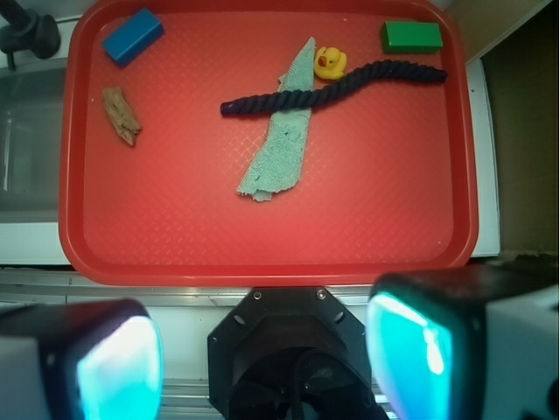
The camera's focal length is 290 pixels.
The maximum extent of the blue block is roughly 6.3 centimetres.
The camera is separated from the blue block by 28.9 centimetres.
